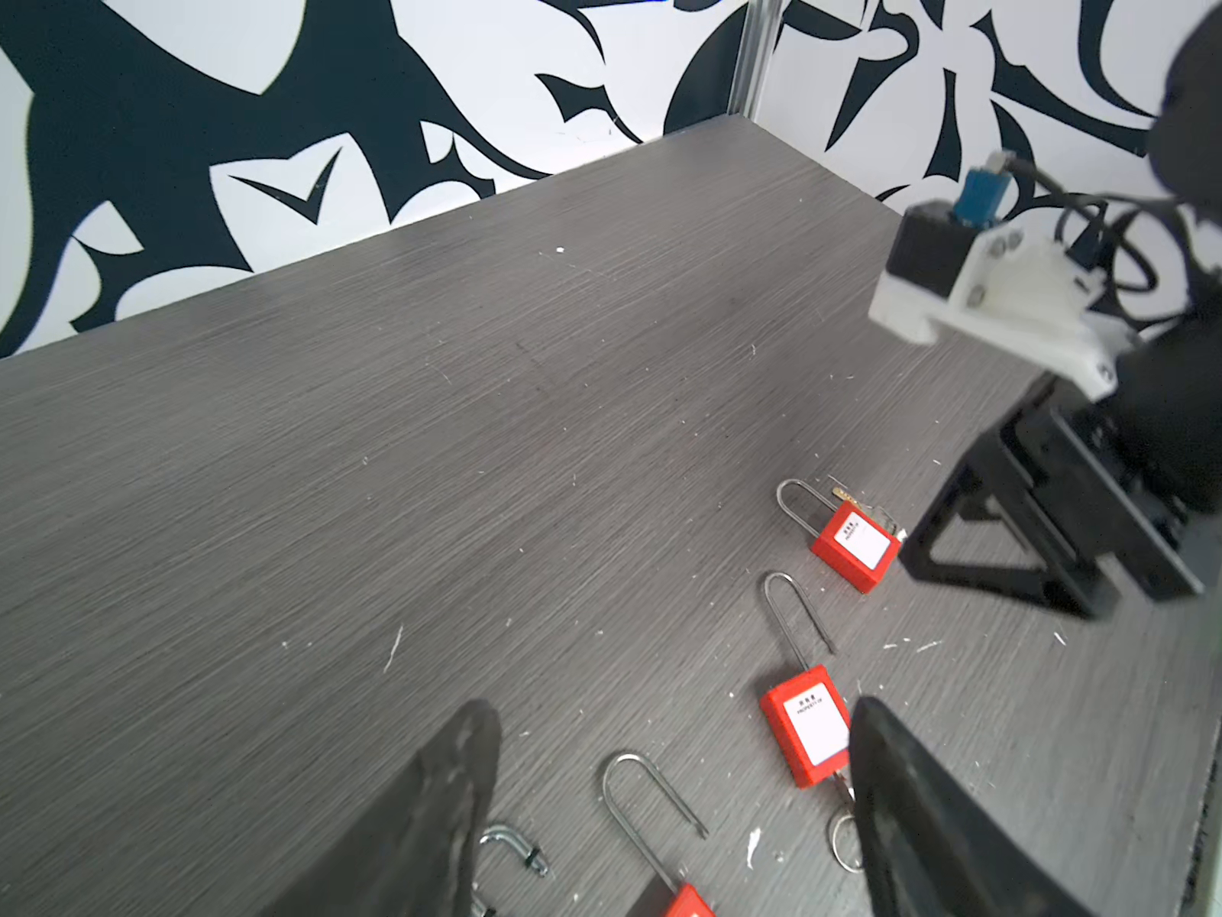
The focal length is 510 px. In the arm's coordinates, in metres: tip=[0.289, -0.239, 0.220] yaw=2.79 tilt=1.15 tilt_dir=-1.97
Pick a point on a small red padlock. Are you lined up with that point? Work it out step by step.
Small red padlock: pixel (803, 704)
Spot straight below the gripper: (613, 829)
Offset right in the image: about 0.100 m
Offset up in the image: about 0.050 m
Image right, in the arm's axes = (cos(yaw), sin(yaw)) = (cos(2.79), sin(2.79)) = (-0.939, 0.344)
Image up, in the arm's axes = (-sin(yaw), cos(yaw)) = (-0.344, -0.939)
Move = offset right * image right + offset up * image up = 0.100 * (-0.939, 0.344) + 0.050 * (-0.344, -0.939) = (-0.111, -0.013) m
New position = tip + move = (0.289, -0.239) + (-0.111, -0.013) = (0.178, -0.252) m
Length of the move = sqrt((-0.111)^2 + (-0.013)^2) = 0.112 m
Lined up (within 0.02 m)? 0.112 >= 0.02, so no
